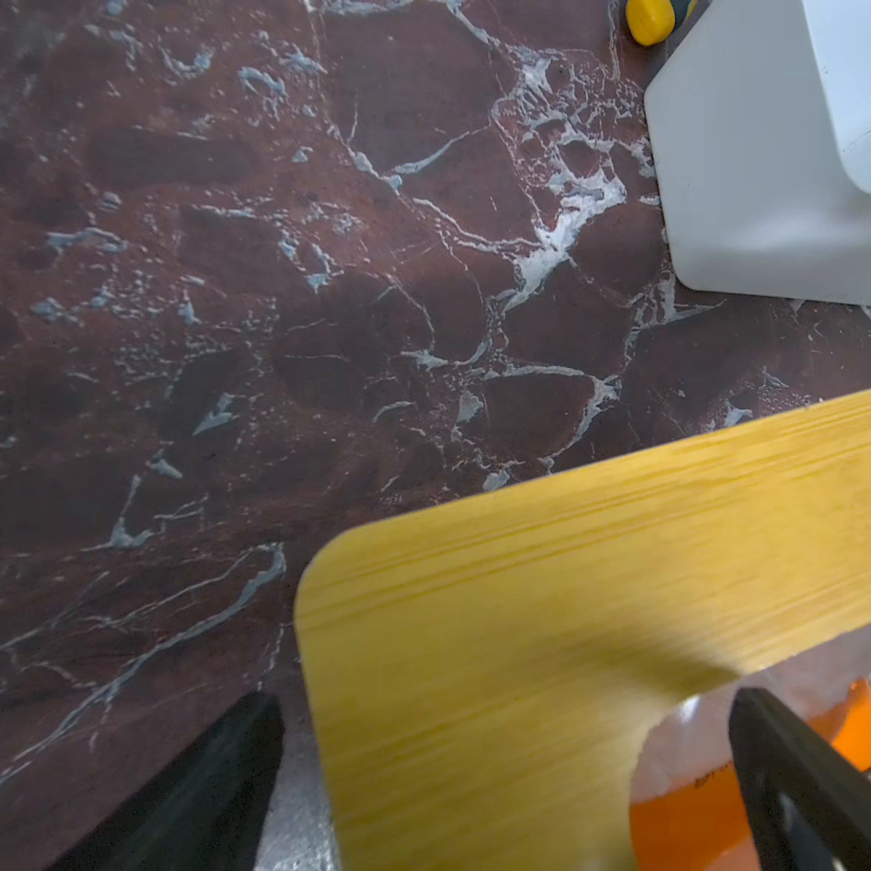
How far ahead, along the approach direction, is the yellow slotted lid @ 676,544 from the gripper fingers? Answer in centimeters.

Approx. 1.4cm.

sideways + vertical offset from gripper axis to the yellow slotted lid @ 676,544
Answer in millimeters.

Move the gripper 34mm right and 27mm up.

